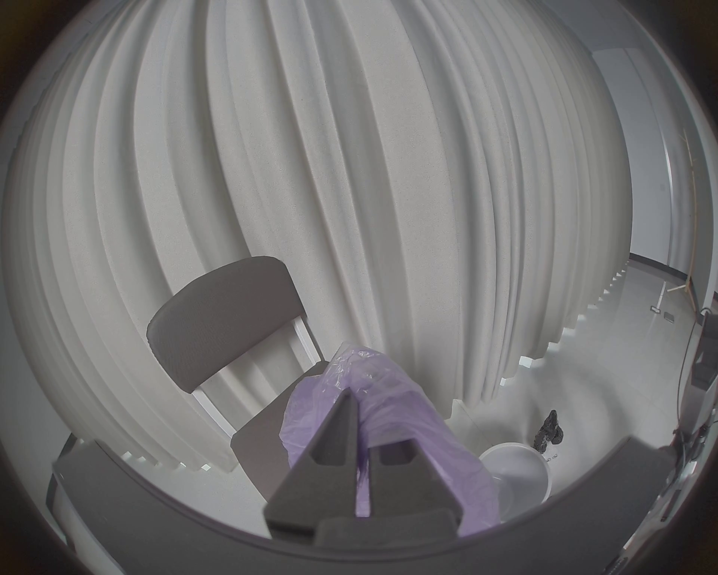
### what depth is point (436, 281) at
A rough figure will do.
480 millimeters

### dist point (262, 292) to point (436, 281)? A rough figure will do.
450 millimeters

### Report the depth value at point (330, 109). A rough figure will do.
274 millimeters

